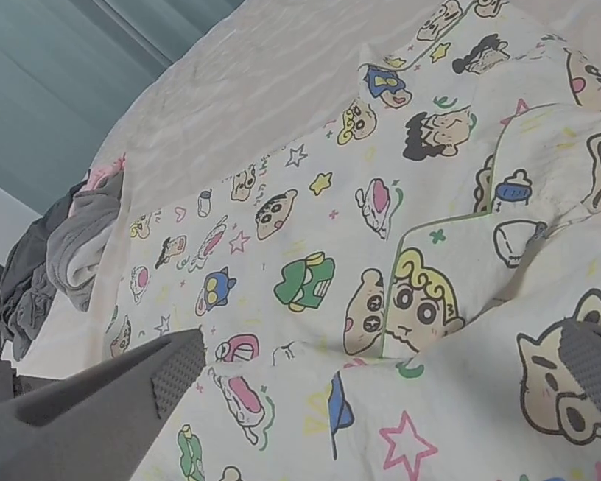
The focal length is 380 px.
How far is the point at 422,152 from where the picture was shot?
239 mm

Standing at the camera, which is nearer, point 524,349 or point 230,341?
point 524,349

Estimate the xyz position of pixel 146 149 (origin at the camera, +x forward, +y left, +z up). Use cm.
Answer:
(85.7, 36.2, 19.7)

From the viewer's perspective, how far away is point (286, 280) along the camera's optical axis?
11.40 inches

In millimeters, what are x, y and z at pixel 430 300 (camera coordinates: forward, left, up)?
(164, -56, -28)

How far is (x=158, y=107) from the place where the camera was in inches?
41.75

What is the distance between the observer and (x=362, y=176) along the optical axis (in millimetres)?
280

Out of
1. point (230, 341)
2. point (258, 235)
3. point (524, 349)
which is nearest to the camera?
point (524, 349)

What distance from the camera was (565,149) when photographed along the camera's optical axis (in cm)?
14.9

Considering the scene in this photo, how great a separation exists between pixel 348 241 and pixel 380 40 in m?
0.241

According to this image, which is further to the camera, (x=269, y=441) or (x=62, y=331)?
(x=62, y=331)

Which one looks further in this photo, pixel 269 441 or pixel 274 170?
pixel 274 170

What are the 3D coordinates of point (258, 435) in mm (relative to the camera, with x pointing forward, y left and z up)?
(236, 29, -121)

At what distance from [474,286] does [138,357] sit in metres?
0.132

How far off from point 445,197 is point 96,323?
513mm

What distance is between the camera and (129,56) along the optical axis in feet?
5.168

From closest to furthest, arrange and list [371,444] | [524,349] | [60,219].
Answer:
1. [524,349]
2. [371,444]
3. [60,219]

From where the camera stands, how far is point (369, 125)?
0.969 feet

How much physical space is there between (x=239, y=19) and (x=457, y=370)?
1.141 m

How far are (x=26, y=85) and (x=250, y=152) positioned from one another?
76.53 inches

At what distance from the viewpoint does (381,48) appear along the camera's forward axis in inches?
13.99

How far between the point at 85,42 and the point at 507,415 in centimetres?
199.5

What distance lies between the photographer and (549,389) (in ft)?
0.340
